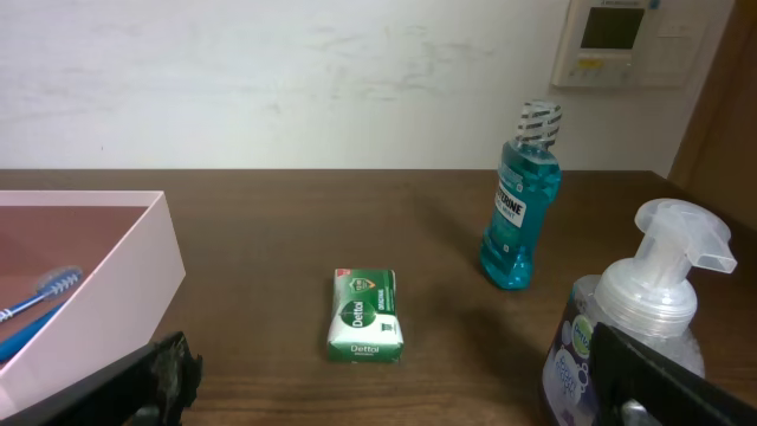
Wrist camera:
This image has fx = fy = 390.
Operator: Estimate the left/right move needed to align the gripper with the mouthwash bottle @ (529,172).
Robot: Right 5.1 inches.
Operator: I need to line up with the green packet. How far sideways?
Robot: Left 0.4 inches.
Operator: Tell me the distance from the viewpoint to the green packet.
Robot: 11.3 inches.
